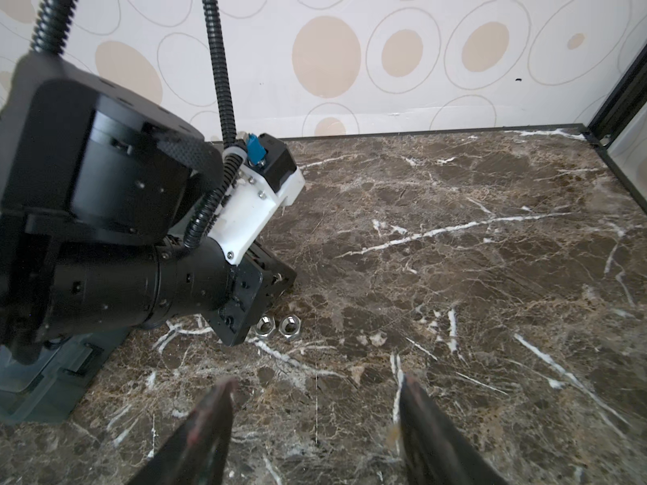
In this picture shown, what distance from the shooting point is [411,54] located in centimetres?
40.0

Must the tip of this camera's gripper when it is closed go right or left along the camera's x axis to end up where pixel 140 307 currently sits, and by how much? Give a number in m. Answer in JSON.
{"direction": "left", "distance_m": 0.101}

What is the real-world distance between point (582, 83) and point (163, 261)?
0.583 meters

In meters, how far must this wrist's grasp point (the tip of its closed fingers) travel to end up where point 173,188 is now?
0.108

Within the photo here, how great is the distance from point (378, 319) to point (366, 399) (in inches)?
2.75

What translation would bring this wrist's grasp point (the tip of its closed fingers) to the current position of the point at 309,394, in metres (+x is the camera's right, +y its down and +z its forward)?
(-0.010, 0.076, 0.146)

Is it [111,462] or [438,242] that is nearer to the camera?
[111,462]

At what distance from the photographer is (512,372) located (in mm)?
240

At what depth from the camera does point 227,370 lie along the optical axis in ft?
0.850

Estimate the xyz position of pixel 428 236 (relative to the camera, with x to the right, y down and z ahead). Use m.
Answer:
(0.124, -0.007, 0.328)

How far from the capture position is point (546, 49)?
38.3 cm

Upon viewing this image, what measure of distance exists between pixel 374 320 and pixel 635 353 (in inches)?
8.55

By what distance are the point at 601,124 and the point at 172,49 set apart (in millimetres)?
674

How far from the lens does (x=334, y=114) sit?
0.476 meters

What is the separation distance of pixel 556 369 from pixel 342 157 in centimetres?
33.8

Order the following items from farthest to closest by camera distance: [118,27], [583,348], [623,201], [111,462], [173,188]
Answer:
[118,27] > [623,201] > [583,348] > [111,462] > [173,188]

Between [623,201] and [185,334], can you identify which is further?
[623,201]

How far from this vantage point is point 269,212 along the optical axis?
20.1 centimetres

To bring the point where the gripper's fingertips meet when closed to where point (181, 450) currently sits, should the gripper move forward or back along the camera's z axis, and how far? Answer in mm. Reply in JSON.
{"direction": "back", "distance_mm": 35}

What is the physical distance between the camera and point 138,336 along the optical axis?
28.5 cm

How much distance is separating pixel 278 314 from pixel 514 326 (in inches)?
8.97

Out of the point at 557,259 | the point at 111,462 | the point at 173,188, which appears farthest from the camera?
the point at 557,259

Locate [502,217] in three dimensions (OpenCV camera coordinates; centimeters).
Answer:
(21.5, -2.8, 33.4)

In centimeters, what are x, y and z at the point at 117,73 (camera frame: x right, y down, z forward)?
(-35.2, -26.8, 44.8)

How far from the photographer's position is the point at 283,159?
0.677ft

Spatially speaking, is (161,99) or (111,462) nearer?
(111,462)

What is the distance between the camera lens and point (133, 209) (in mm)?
120
